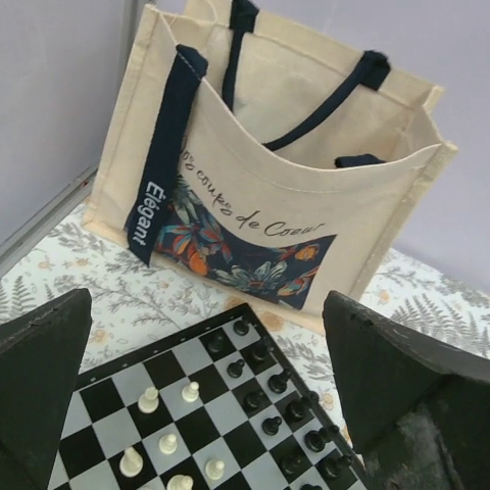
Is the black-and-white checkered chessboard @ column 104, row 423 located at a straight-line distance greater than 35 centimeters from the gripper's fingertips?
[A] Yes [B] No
[B]
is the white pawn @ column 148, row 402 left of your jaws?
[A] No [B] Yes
[B]
